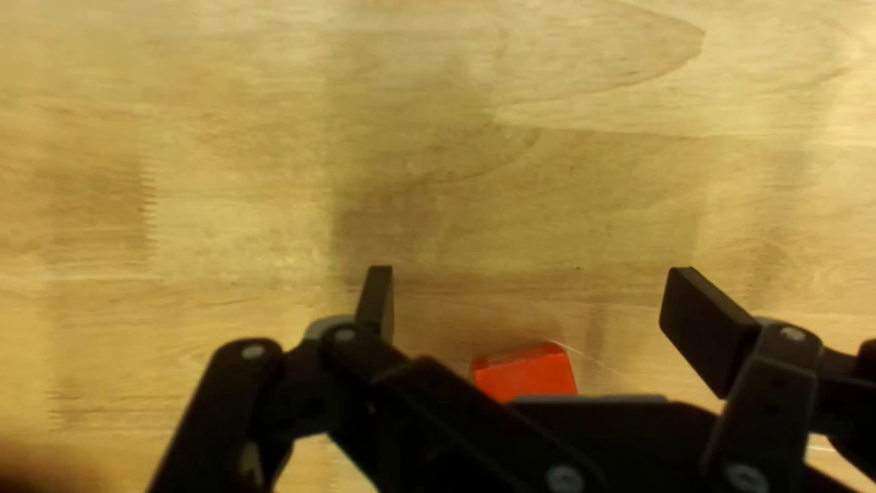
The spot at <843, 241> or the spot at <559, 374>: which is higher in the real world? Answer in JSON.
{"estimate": "spot at <559, 374>"}
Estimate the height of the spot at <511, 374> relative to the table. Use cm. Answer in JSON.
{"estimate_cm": 1.9}
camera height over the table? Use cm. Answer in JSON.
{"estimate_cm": 21.5}
